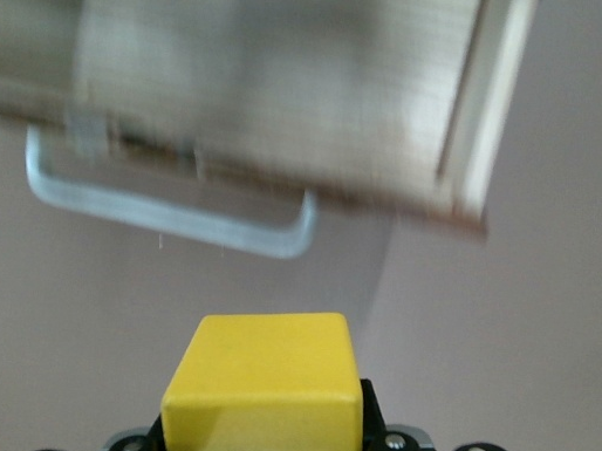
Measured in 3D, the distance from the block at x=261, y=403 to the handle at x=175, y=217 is 156 mm.
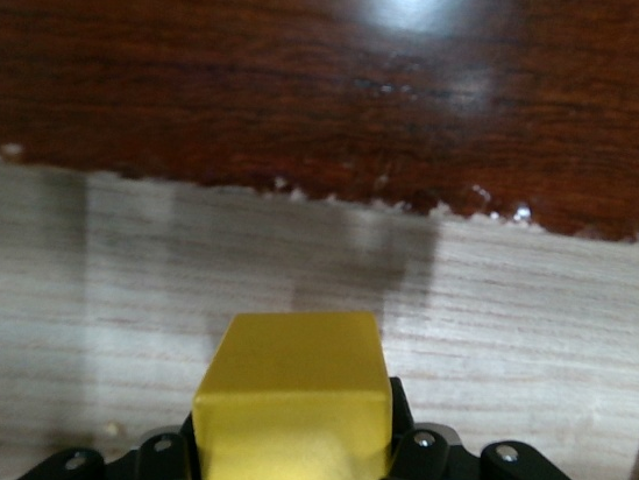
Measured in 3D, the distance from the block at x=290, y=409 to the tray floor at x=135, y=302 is 89 mm.
